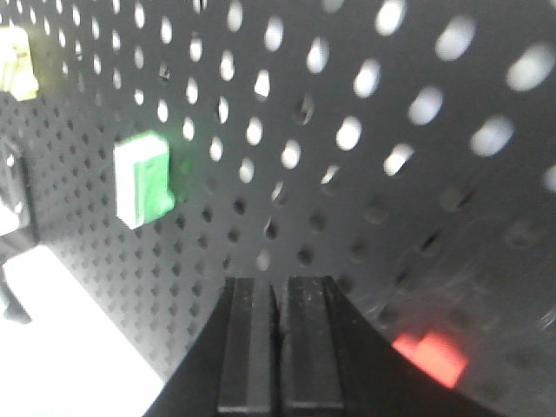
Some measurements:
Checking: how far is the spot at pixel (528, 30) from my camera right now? 10.0 centimetres.
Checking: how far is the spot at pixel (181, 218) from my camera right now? 20.6 centimetres.
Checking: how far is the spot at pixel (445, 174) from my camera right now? 11.9 centimetres.
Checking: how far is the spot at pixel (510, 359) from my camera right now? 12.5 centimetres.
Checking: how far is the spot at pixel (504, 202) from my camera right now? 11.2 centimetres.
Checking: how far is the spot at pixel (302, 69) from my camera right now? 13.5 centimetres.
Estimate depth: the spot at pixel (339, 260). 15.0 centimetres.
